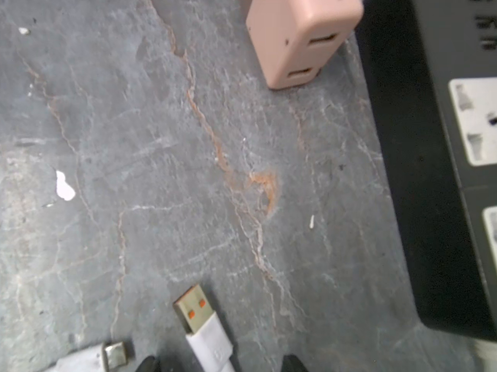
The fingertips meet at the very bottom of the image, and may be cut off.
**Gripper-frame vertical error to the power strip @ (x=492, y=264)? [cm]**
3.2 centimeters up

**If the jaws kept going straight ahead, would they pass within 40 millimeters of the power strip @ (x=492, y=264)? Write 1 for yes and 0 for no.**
0

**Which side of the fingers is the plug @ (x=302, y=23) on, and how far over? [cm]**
2.7 centimeters right

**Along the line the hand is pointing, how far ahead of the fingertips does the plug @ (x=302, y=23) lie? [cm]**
4.5 centimeters

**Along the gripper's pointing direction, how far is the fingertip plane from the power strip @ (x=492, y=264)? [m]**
0.017 meters

